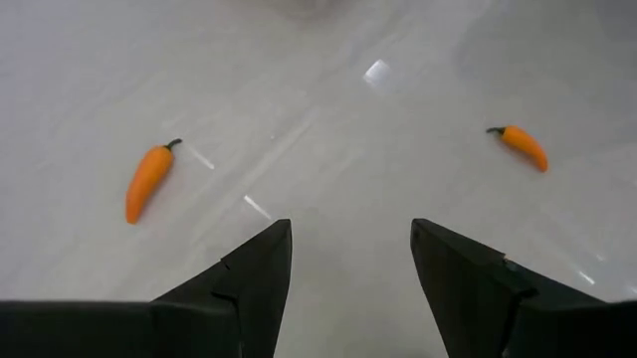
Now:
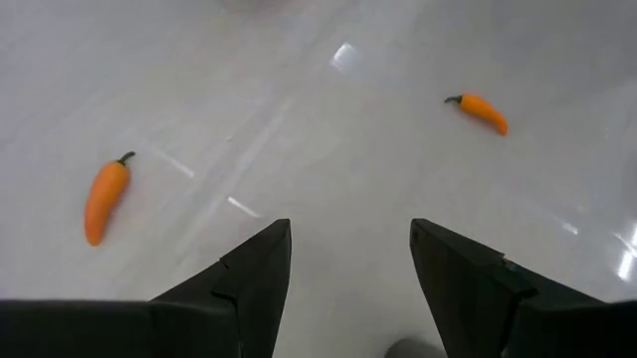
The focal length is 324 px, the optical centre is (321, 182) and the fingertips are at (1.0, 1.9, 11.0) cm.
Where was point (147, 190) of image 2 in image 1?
[185, 177]
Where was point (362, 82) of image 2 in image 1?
[395, 100]
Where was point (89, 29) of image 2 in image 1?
[152, 21]
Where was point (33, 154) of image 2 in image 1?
[89, 130]
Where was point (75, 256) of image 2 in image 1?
[112, 231]
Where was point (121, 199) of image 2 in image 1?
[163, 183]
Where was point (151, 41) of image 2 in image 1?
[207, 38]
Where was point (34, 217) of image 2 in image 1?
[82, 189]
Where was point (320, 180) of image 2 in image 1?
[338, 190]
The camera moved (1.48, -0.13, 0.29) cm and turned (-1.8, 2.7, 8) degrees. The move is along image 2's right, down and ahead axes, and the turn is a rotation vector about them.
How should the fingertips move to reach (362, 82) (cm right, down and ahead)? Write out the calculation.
Same point in image 1: (395, 100)
Lens distortion: small
Corrected for the turn = (395, 100) rotated by (1.8, -2.7, -8) degrees = (367, 81)
Parallax in x = 367 - 362 = 5 px, too small to triangulate
Depth by eye ~ 26.5 cm
Right of the camera = (x - centre x) * depth / focal length = (362 - 321) * 26.5 / 324 = 3.4 cm
Down from the camera = (y - centre y) * depth / focal length = (82 - 182) * 26.5 / 324 = -8.2 cm
From the fingertips = (right, down, depth) - fingertips = (3.4, -8.2, 26.5) - (1.0, 1.9, 11.0) = (2.4, -10.1, 15.5) cm
Between the fingers? no
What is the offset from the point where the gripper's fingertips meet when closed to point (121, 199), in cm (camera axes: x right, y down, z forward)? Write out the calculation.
Same point in image 1: (163, 183)
Lens distortion: small
Corrected for the turn = (163, 183) rotated by (1.8, -2.7, -8) degrees = (145, 196)
Parallax in x = 145 - 121 = 24 px
Pixels from centre = 145 - 321 = -176 px
Depth = (focal length * move right - pixels from centre * move ahead) / parallax = (324 * 1.48 - (-176) * 0.29) / 24 = (479.52 - (-51.04)) / 24 = 530.56 / 24 = 22.1 cm
Right of the camera ~ -13.8 cm
Down from the camera ~ 1.1 cm
From the fingertips = (right, down, depth) - fingertips = (-13.8, 1.1, 22.1) - (1.0, 1.9, 11.0) = (-14.8, -0.8, 11.1) cm
Between the fingers? no
